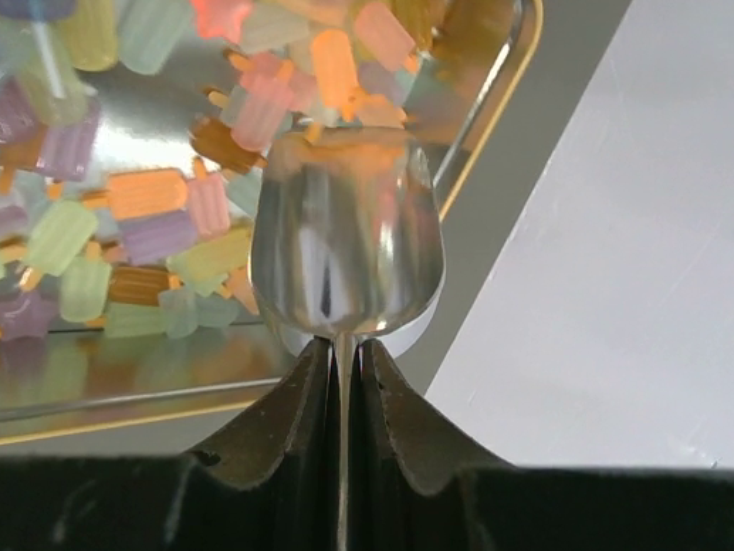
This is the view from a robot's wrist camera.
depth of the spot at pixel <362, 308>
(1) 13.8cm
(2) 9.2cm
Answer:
(1)
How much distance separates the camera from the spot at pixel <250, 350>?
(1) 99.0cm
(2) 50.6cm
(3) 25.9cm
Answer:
(3)
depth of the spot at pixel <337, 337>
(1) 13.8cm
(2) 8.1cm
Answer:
(1)
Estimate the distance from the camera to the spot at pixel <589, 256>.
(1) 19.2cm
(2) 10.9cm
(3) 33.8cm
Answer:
(3)
